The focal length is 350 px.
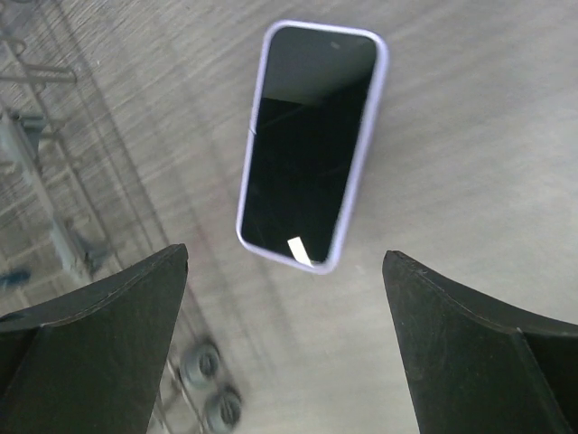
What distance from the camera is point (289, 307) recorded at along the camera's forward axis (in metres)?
0.269

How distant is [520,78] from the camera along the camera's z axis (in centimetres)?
18.8

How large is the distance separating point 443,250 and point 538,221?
0.176ft

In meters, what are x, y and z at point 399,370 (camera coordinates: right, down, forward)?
(0.078, 0.110, 0.251)

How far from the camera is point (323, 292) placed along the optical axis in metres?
0.257

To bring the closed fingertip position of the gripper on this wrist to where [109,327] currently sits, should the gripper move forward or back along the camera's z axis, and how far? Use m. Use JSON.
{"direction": "back", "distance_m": 0.062}

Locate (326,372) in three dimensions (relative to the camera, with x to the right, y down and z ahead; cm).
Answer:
(2.8, 12.0, 27.2)

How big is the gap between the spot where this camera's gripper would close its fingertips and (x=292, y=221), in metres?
0.094

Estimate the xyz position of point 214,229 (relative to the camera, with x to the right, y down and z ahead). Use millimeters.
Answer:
(-59, 10, 275)

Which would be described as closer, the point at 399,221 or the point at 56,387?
the point at 56,387

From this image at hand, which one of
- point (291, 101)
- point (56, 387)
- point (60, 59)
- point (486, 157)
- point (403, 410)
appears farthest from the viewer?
point (60, 59)

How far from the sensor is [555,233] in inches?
7.84

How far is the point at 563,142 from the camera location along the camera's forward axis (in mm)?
188

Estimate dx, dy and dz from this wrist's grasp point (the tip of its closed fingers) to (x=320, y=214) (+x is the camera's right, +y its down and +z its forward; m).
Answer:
(0.022, -0.019, 0.085)

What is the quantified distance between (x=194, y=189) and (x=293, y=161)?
0.286ft

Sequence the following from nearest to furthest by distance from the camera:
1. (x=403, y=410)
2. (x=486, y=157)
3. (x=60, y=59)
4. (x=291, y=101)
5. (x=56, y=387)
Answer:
(x=56, y=387)
(x=486, y=157)
(x=291, y=101)
(x=403, y=410)
(x=60, y=59)

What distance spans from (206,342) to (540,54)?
0.304 metres

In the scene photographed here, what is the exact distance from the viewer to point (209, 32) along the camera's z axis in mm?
240

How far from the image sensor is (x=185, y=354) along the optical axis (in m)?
0.284

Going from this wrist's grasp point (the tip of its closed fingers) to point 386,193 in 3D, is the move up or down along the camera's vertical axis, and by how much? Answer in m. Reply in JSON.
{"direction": "up", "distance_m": 0.032}

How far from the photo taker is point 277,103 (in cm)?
22.8

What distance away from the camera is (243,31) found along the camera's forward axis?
0.232 metres

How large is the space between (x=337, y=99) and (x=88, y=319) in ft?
0.595

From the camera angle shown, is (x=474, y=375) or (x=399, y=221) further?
(x=399, y=221)

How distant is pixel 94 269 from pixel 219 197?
97mm

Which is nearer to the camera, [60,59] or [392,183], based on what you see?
[392,183]

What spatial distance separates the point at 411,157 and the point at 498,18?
0.274ft
